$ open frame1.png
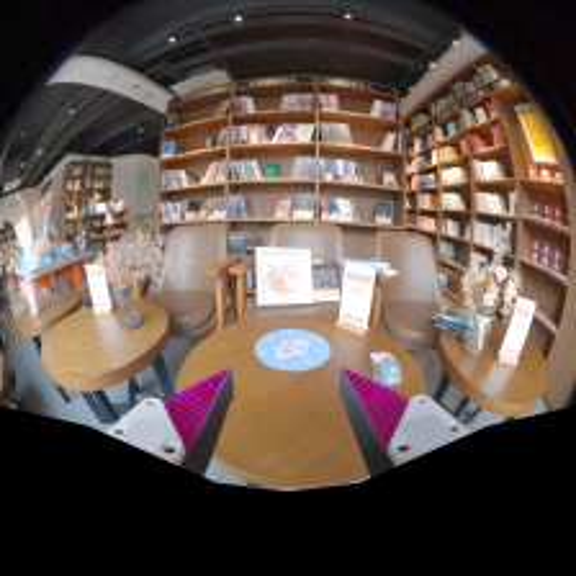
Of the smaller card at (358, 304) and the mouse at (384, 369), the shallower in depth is the mouse.
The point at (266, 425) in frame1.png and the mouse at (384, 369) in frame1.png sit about 28.3 cm from each other.
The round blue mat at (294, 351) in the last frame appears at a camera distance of 57.9 cm.
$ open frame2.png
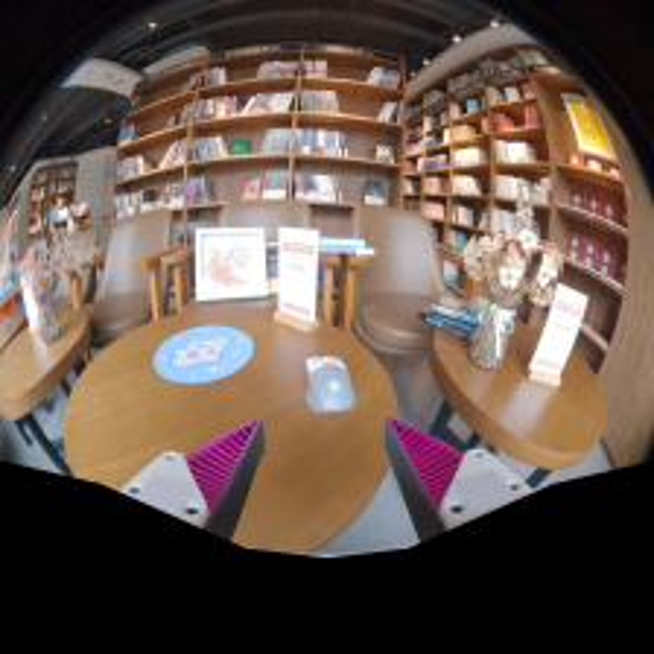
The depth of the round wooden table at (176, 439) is 26.4 cm.
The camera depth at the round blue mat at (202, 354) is 44.0 cm.
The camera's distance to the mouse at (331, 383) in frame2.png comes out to 34.5 cm.
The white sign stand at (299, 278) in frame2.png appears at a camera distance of 53.3 cm.
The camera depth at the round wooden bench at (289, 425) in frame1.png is 34.8 cm.
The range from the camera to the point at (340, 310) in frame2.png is 127.2 cm.
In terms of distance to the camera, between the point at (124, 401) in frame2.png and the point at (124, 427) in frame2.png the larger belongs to the point at (124, 401) in frame2.png.
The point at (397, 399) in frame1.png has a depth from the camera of 10.0 cm.
